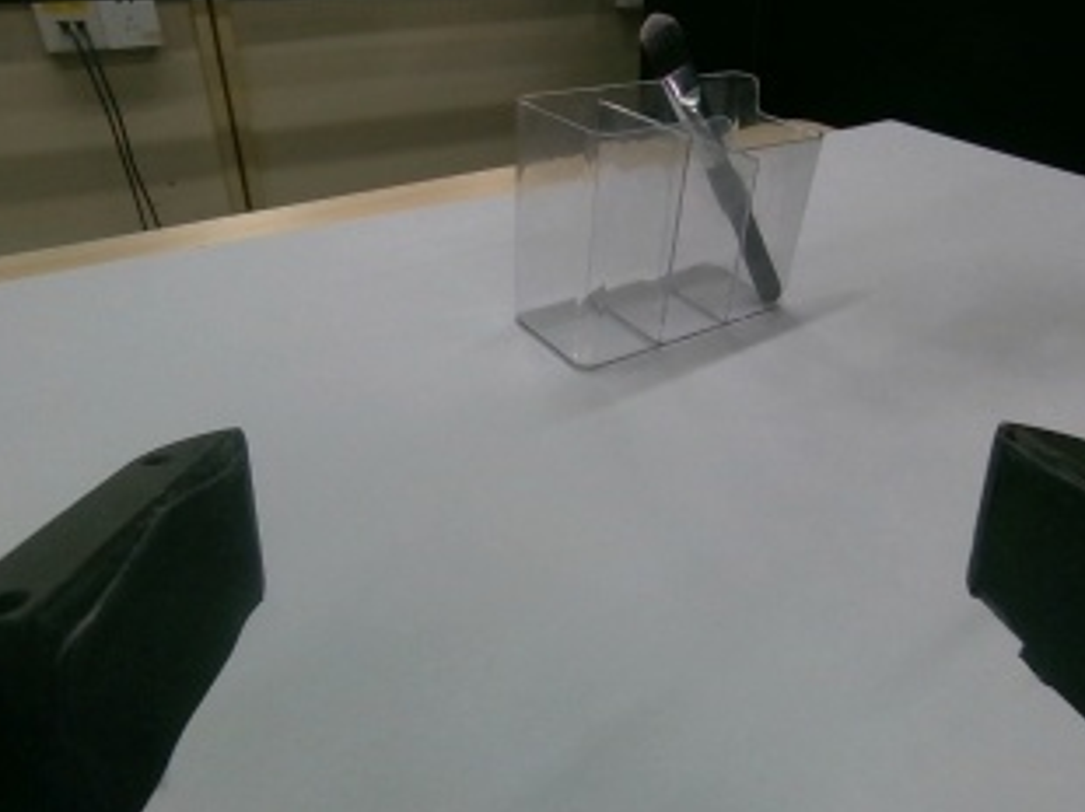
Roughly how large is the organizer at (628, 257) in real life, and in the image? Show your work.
Actual size ≈ 11.0 cm
Opposite edges: (668, 96), (668, 341)
Size in the image = 341 - 96 = 245 px
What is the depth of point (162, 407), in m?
0.29
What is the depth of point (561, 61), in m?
1.74
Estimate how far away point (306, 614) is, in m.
0.22
